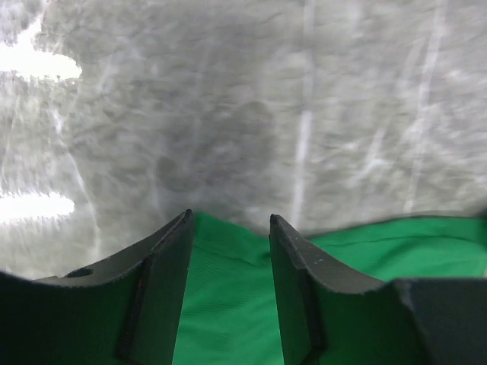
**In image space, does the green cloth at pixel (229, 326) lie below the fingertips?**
yes

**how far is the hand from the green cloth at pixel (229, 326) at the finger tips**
approximately 9.6 centimetres

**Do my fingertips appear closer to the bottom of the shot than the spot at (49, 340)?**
no

